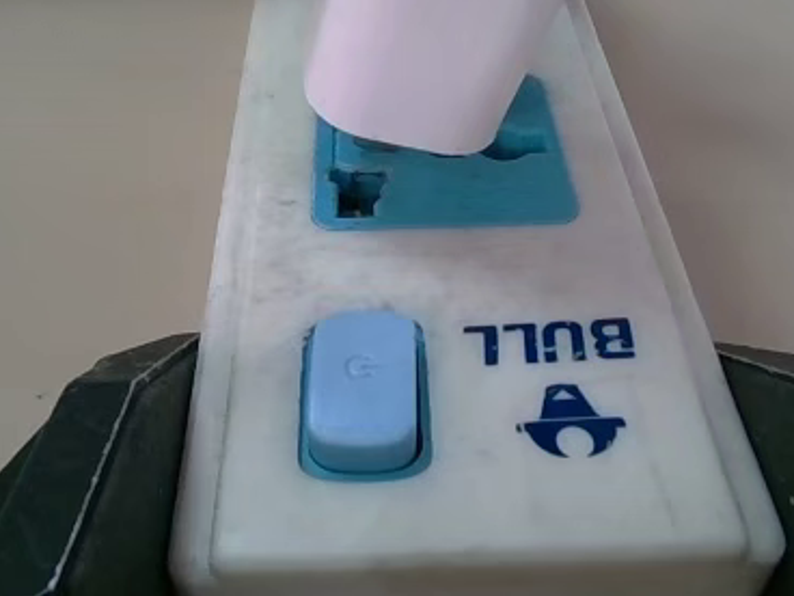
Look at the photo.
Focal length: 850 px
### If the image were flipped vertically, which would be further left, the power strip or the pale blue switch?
The pale blue switch

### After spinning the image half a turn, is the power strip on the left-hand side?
Yes

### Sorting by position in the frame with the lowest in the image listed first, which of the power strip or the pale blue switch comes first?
The power strip

